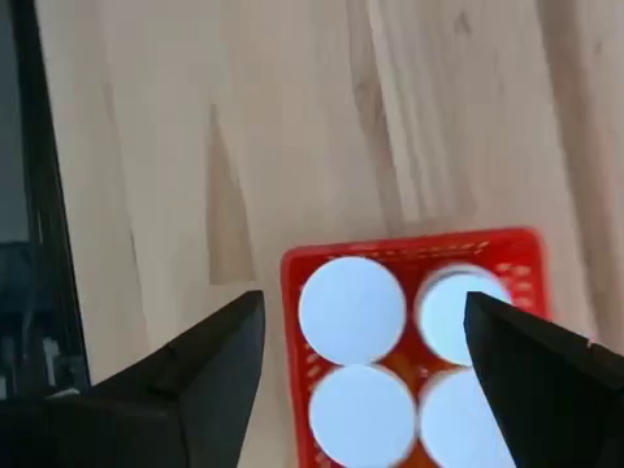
Q: which is nearer, the spot at 518,369 or the spot at 204,52
[A] the spot at 204,52
[B] the spot at 518,369
A: [B]
Q: Depth of the spot at 551,170 from the viewer?
[A] 317 mm
[B] 215 mm
A: [B]
Q: I want the one farther from the camera, the spot at 389,220 or the spot at 103,338.
[A] the spot at 389,220
[B] the spot at 103,338
A: [B]
